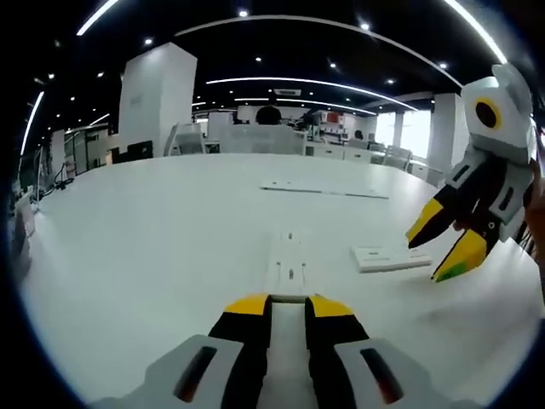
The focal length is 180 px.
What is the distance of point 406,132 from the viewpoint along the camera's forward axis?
432.9 cm

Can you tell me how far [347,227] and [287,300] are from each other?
150mm

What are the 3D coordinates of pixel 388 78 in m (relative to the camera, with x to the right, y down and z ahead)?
(2.611, -3.329, 3.059)

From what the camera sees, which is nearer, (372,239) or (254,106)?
(372,239)

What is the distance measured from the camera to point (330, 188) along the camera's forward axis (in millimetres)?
396

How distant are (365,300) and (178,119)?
3294 millimetres

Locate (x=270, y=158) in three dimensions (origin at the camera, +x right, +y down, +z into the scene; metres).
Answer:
(-0.064, -0.225, 0.760)

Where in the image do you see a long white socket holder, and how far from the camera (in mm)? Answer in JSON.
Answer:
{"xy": [289, 256], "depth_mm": 178}

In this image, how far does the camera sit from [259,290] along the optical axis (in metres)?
0.134

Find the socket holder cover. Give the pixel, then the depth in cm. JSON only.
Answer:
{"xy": [387, 258], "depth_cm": 17.4}

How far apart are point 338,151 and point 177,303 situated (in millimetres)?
2414

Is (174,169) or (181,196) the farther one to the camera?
(174,169)

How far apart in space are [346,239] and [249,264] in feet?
0.393

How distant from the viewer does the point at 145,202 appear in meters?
0.274

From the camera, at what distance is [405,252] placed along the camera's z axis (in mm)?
184

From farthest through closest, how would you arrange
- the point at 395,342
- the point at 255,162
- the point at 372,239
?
the point at 255,162 > the point at 372,239 > the point at 395,342

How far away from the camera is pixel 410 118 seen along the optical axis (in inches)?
159.58

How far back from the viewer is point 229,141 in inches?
40.53

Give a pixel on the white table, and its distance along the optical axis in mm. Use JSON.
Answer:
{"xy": [153, 256], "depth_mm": 150}

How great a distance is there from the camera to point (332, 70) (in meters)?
3.432
